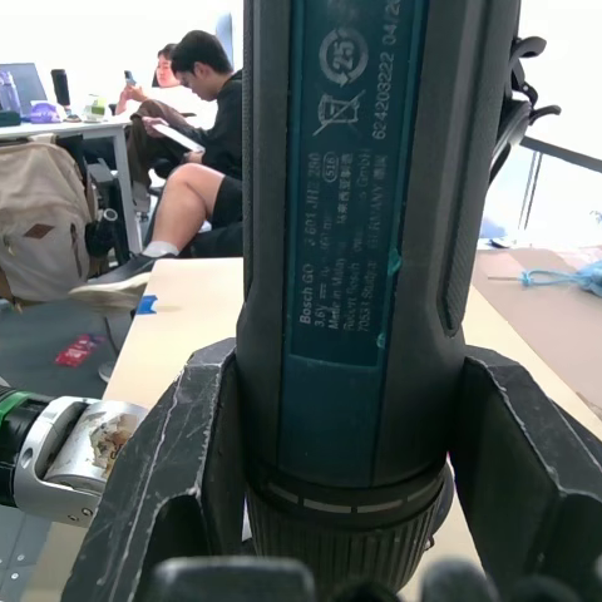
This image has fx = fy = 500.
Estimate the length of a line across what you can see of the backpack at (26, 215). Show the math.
True span ≈ 40.4 cm
Edge pixels: (22, 143), (33, 302)
Span in the image = sqrt((33 - 22)^2 + (302 - 143)^2) = 159 px
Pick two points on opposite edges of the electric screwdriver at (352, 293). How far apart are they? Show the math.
True span ≈ 3.1 cm
Edge pixels: (246, 291), (466, 297)
Span in the image = sqrt((466 - 246)^2 + (297 - 291)^2) = 220 px
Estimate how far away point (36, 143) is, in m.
1.172
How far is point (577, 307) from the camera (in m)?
0.534
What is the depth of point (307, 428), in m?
0.075
